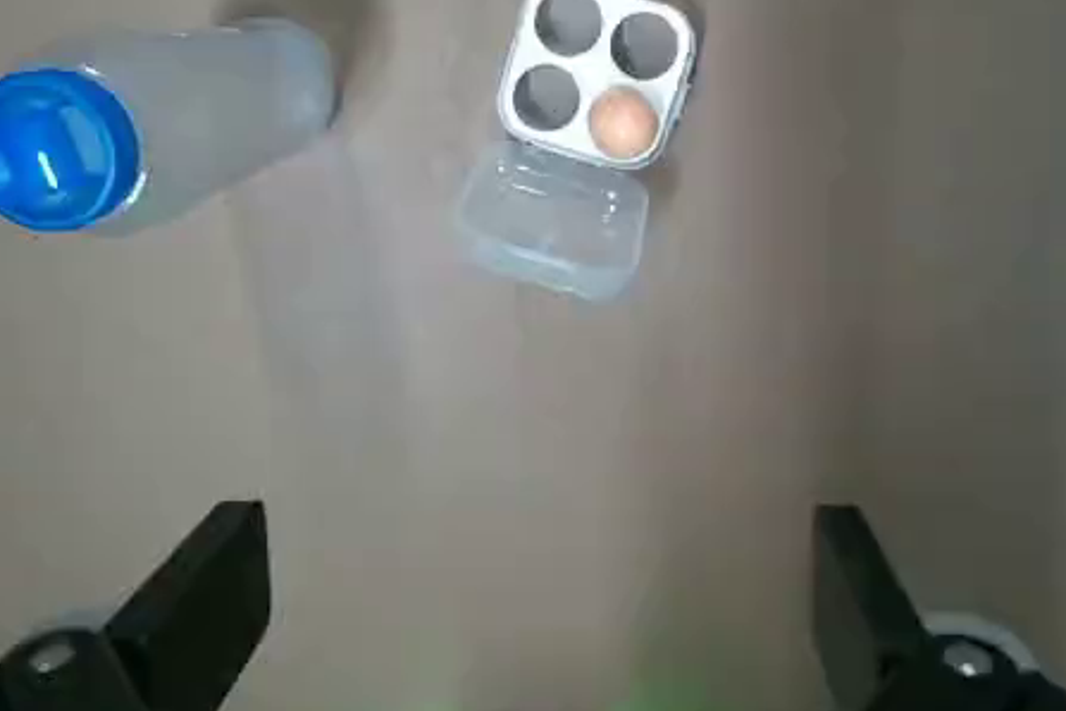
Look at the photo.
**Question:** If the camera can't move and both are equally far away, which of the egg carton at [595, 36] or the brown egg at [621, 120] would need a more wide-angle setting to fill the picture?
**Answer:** the egg carton

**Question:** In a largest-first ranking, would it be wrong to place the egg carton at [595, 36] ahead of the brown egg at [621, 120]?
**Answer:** no

